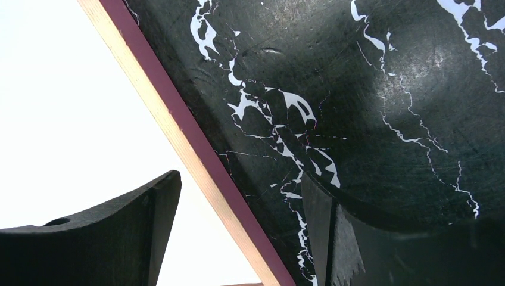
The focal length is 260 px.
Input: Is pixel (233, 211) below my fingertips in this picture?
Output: yes
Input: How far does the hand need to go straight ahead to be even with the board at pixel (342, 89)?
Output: 0.040 m
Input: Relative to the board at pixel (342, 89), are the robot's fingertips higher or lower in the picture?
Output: lower
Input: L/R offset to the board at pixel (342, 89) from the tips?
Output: right 0.061 m
